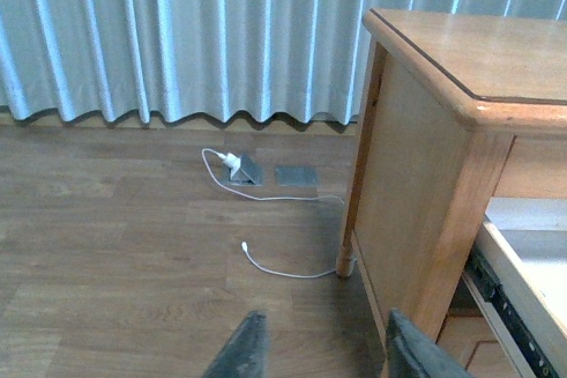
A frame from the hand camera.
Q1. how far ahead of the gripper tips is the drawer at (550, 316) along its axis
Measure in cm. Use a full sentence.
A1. Along the gripper's pointing direction, the drawer at (550, 316) lies ahead of the fingertips by 19.8 cm.

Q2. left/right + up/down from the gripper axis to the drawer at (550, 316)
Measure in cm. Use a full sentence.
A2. To center the drawer at (550, 316) on the tool axis, the gripper moves 20.4 cm to the right and 16.2 cm down.

